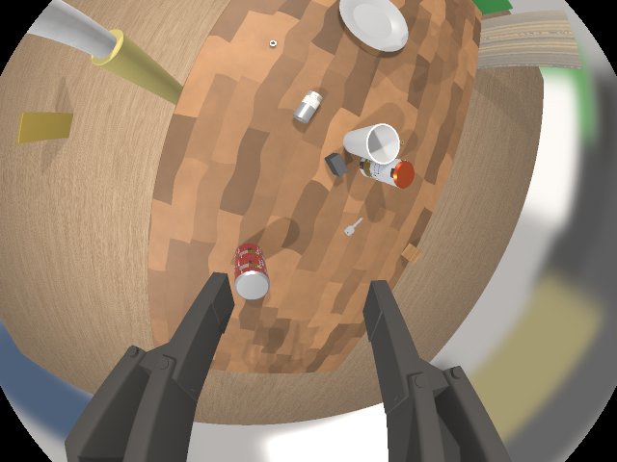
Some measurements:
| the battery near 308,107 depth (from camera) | 357 mm |
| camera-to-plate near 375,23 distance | 326 mm |
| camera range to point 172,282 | 443 mm |
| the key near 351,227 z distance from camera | 523 mm |
